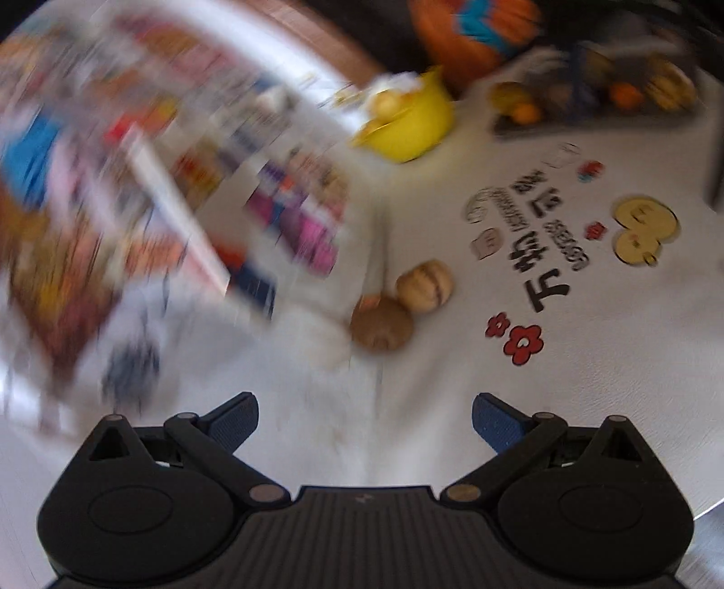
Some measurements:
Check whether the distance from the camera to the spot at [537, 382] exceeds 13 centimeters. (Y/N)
Y.
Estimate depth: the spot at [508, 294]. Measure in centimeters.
25.5
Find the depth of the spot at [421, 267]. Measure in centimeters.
29.9
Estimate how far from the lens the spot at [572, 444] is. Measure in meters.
0.077
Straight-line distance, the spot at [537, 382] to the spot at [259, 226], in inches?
10.6
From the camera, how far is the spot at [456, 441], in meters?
0.217
